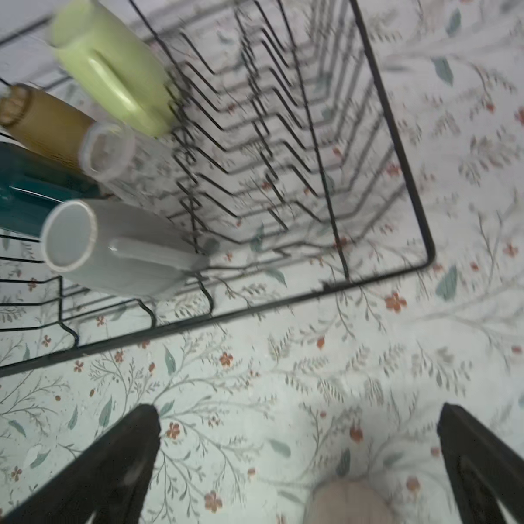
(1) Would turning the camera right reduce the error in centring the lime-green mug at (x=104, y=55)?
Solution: no
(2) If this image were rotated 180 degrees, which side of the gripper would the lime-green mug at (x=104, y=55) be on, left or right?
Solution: right
